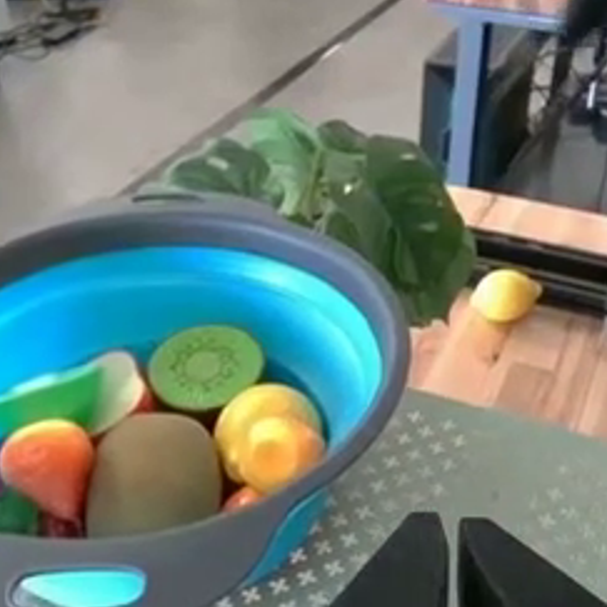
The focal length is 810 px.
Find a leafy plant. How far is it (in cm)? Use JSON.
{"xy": [353, 183], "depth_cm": 42.7}
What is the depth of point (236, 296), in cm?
36.7
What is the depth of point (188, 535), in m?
0.223
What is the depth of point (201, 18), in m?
4.088
